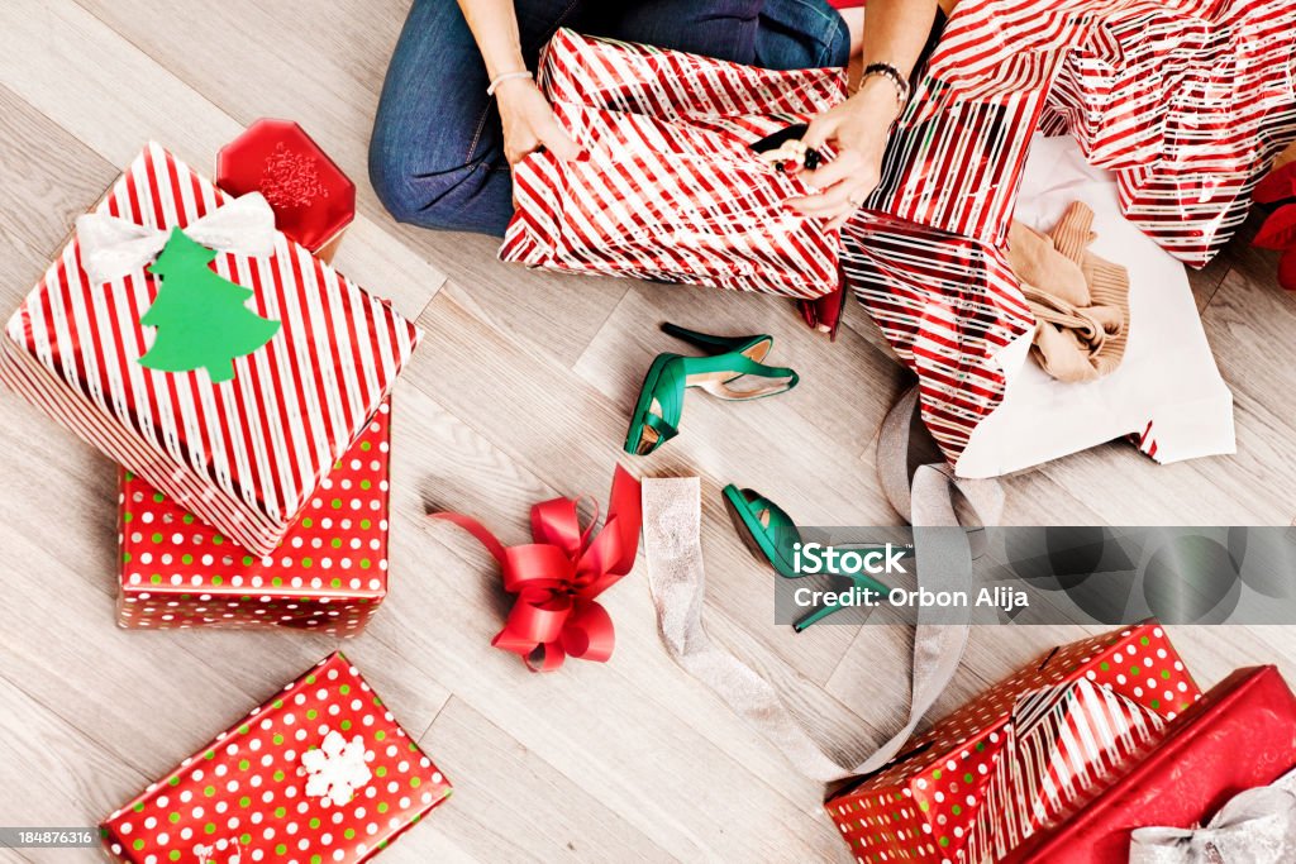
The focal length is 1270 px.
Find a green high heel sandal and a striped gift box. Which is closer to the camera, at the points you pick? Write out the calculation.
Green high heel sandal: at (703, 377), depth ≈ 160.7 cm
Striped gift box: at (672, 172), depth ≈ 141.7 cm
Depths: 141.7 < 160.7
Closer: striped gift box
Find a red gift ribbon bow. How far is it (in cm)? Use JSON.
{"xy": [563, 577], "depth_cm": 152.8}
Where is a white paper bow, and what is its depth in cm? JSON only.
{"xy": [147, 240], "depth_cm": 118.0}
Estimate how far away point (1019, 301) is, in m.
1.580
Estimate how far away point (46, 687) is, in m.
1.463
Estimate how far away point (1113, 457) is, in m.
1.727
